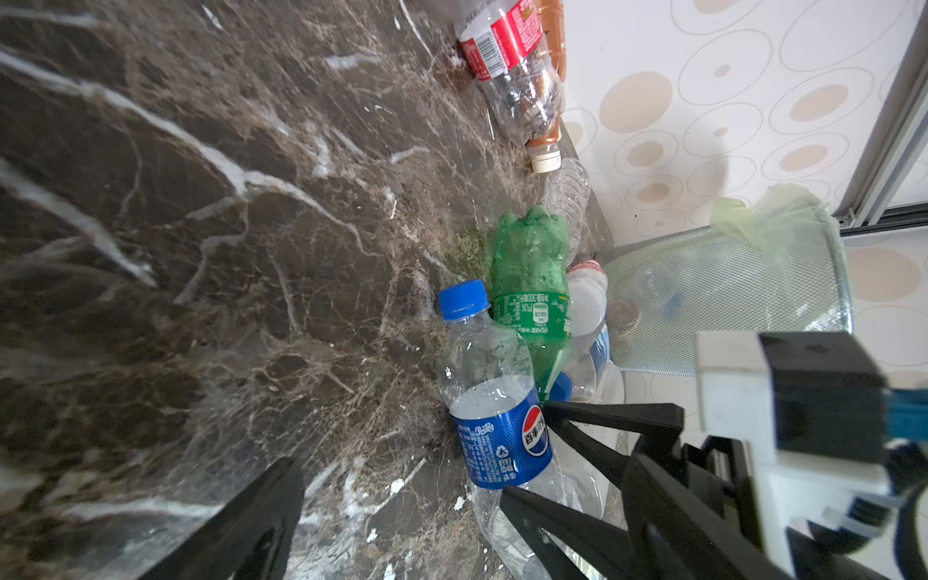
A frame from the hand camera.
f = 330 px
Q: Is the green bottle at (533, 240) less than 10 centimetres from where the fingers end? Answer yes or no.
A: no
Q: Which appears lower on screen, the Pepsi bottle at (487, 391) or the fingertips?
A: the fingertips
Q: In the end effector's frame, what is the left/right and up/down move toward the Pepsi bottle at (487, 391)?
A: 17 millimetres right / 44 millimetres down
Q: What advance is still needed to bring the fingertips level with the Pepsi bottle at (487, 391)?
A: 80 millimetres
